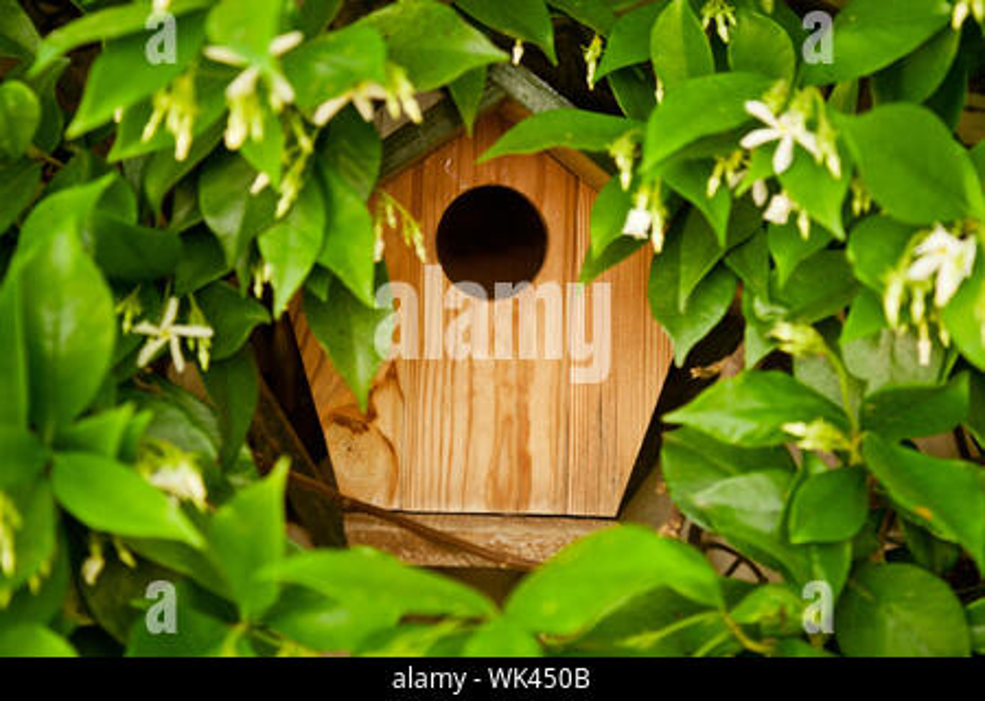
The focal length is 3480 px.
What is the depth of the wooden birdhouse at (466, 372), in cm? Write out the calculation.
Edges: (501, 65), (497, 567)
Real span ≈ 16.8 cm
Span in the image = √((501 - 497)² + (567 - 65)²) = 502 px
Distance from the camera = focal length · real span / span in the image = 3480 · 16.8 / 502 = 116.5 cm
